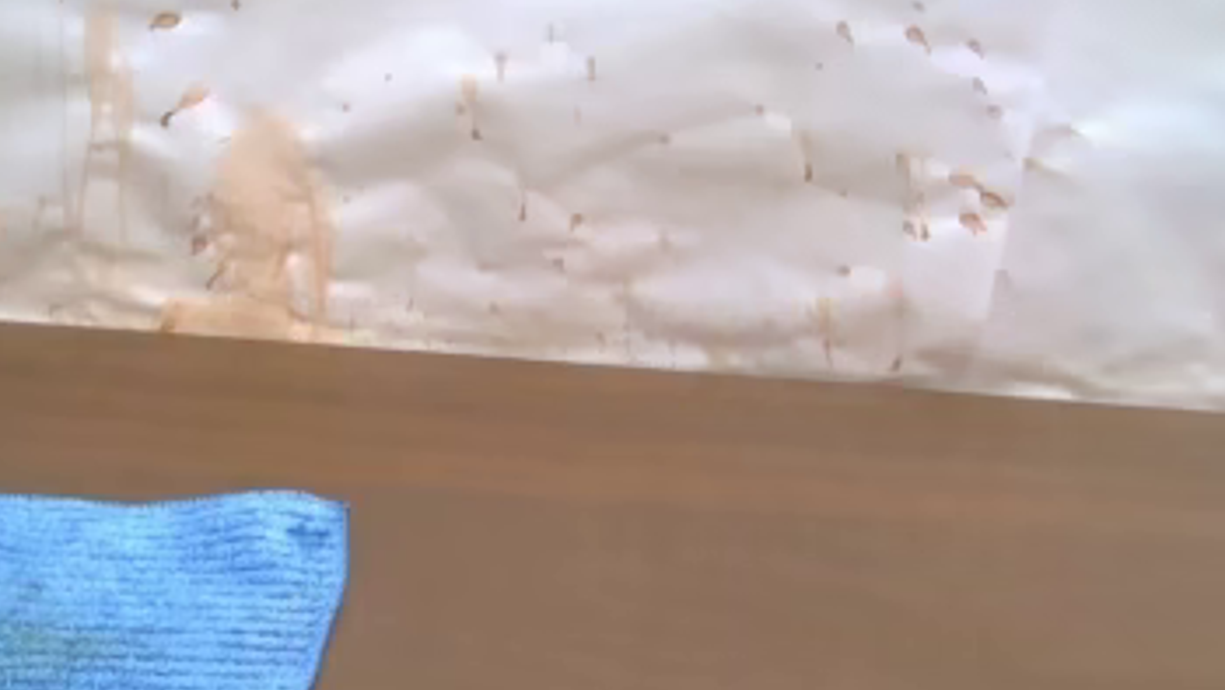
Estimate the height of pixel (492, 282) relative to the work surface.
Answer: 3.6 cm
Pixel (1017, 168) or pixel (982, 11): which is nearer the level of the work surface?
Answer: Pixel (1017, 168)
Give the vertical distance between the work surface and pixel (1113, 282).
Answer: 6.5 cm
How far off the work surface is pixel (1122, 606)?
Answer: 0.0 cm
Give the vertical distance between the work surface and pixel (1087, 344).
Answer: 3.0 cm
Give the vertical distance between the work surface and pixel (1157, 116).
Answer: 15.0 cm
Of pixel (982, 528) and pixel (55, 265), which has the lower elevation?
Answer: Pixel (982, 528)
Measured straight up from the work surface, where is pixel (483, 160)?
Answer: 9.8 cm
